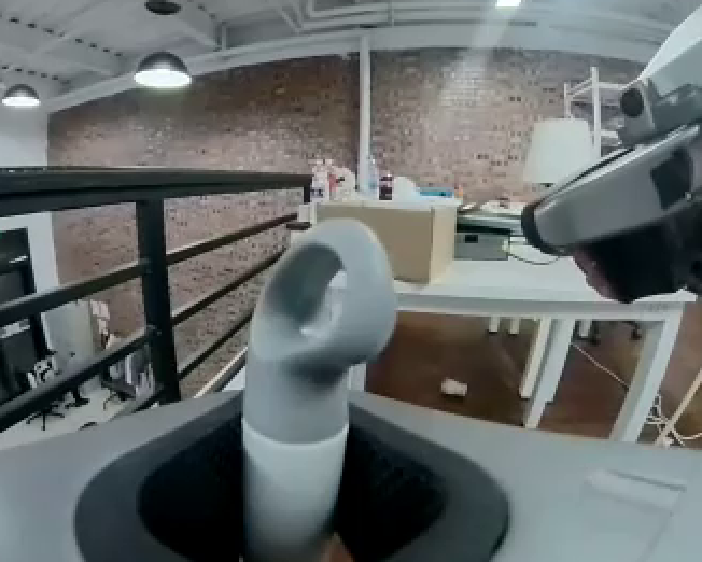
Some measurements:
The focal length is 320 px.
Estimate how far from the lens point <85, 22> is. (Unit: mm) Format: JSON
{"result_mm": 2189}
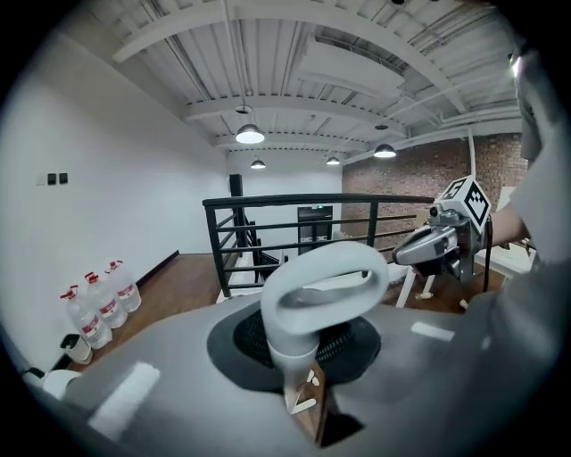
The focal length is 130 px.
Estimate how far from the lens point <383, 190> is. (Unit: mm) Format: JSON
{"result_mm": 3970}
